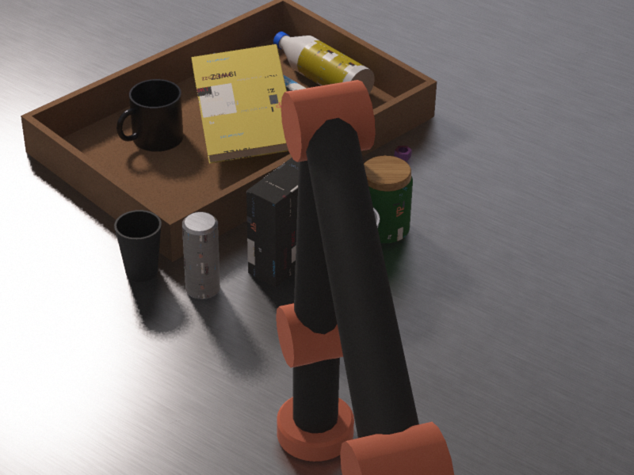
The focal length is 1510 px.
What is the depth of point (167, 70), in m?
2.732
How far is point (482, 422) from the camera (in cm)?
211.5
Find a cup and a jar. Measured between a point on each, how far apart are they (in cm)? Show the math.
Cup: at (139, 244), depth ≈ 227.9 cm
Jar: at (391, 195), depth ≈ 235.2 cm
Offset in the image plane ≈ 39.1 cm
Depth offset = 235.2 − 227.9 = 7.3 cm
Total distance = √(offset in the image plane² + depth offset²) = √(39.1² + 7.3²) = 39.8 cm
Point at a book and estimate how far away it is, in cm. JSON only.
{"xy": [241, 102], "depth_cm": 256.8}
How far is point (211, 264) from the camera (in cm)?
226.7
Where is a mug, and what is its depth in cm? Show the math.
Position in the image: (154, 115)
Edges: (149, 80), (149, 150)
Size in the image = 150 − 80 = 70 px
Real size ≈ 12.4 cm
Distance = focal length × real size / size in the image = 1510 × 12.4 / 70 = 267.5 cm
